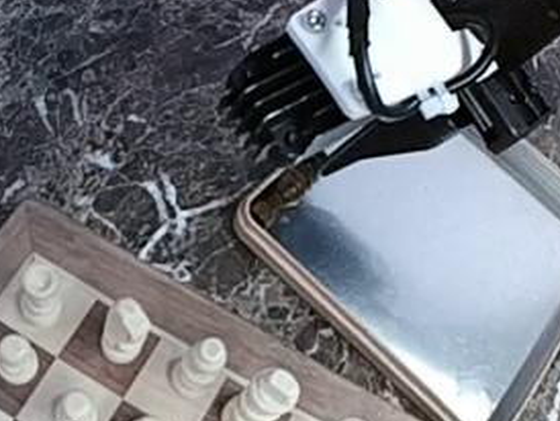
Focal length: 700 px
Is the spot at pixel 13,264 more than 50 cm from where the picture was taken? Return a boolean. false
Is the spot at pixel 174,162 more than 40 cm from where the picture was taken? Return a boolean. false
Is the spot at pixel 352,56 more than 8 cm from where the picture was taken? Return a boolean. true
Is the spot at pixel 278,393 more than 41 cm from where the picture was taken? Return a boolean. false
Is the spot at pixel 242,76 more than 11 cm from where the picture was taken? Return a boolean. true
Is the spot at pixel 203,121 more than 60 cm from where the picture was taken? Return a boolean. false
